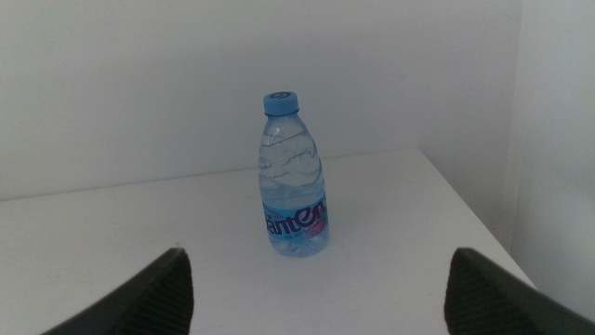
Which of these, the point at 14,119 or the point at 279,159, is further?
the point at 14,119

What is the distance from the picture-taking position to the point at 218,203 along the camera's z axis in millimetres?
564

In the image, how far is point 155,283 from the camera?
94 millimetres

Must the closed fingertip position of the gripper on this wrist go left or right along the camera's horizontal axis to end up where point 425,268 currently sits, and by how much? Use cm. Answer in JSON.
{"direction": "right", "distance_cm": 11.6}

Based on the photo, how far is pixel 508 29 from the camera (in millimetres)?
586

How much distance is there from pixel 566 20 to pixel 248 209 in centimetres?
43.7

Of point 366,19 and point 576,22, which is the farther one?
point 366,19

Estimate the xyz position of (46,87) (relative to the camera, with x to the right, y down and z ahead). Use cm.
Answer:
(-34.9, -11.0, 59.0)

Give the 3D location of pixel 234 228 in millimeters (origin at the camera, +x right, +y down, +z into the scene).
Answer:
(-74, 73, 499)

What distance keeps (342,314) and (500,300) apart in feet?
0.941

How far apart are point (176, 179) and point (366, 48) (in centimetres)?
34.6

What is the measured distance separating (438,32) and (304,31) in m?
0.185

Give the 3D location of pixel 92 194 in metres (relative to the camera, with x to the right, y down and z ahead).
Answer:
(-0.307, 0.042, 0.634)

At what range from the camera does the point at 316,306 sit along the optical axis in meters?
0.372

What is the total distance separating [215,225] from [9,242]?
25.8 centimetres

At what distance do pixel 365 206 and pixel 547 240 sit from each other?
10.96 inches

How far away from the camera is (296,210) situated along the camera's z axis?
40.5 centimetres

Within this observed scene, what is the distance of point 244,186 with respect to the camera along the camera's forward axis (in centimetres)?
60.4

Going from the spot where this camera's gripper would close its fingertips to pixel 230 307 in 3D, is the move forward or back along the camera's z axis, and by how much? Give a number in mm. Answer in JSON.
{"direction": "forward", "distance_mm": 262}

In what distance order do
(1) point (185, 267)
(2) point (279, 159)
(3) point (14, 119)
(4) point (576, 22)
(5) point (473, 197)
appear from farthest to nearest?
(5) point (473, 197) → (3) point (14, 119) → (4) point (576, 22) → (2) point (279, 159) → (1) point (185, 267)

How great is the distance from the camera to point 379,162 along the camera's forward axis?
62.9cm

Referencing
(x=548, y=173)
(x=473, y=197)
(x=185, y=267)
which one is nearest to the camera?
(x=185, y=267)

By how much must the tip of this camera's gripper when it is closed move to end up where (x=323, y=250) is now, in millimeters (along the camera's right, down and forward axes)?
(20, 57, 324)

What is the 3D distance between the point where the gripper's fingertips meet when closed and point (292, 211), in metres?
0.287

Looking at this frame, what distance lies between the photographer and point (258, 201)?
0.557m

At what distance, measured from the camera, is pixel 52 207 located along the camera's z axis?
60.7cm

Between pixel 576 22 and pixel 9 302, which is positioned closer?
pixel 9 302
